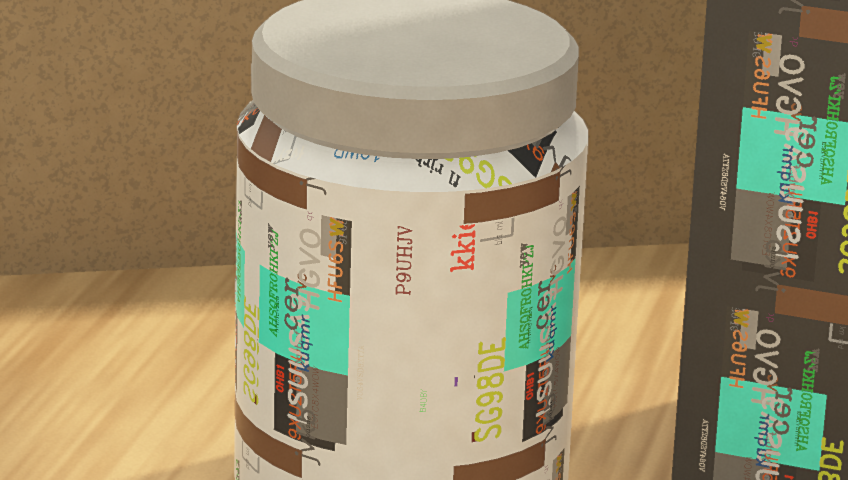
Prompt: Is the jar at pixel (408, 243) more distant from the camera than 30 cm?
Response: Yes.

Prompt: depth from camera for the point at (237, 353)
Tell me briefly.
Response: Roughly 60.4 cm.

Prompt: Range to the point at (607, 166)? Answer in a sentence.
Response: Its depth is about 75.2 cm.

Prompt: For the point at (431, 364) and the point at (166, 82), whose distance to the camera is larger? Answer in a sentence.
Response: The point at (166, 82) lies farther out.

